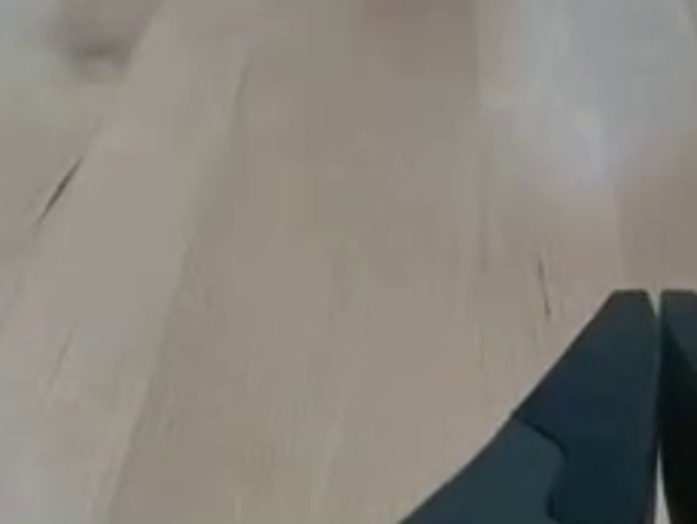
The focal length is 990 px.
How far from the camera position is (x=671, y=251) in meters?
0.31

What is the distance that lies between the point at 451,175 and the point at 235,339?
0.10 m

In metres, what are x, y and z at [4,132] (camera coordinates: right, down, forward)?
(-0.124, -0.049, 0.403)

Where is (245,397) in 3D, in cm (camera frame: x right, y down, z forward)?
(-2.7, 3.7, 29.4)

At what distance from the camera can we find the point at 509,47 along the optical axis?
0.41m

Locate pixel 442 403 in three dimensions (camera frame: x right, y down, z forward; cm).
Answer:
(2.7, 3.9, 28.1)

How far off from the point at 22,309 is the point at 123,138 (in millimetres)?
86

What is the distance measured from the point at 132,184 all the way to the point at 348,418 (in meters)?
0.14

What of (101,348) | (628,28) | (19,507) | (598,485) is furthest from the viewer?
(628,28)

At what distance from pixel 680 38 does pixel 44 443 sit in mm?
285

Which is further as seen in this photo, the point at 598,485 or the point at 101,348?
the point at 101,348

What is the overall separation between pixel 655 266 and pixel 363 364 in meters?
0.10

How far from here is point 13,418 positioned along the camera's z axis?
0.981 feet

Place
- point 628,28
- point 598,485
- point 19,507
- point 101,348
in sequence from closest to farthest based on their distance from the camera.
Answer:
point 598,485 → point 19,507 → point 101,348 → point 628,28

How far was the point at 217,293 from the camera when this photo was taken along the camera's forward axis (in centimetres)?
32.5

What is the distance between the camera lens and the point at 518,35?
1.370ft

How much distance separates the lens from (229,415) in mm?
289

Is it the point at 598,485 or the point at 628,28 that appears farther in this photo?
the point at 628,28

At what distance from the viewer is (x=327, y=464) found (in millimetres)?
273

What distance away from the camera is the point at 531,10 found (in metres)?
0.43

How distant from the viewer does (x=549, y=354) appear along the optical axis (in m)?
0.29
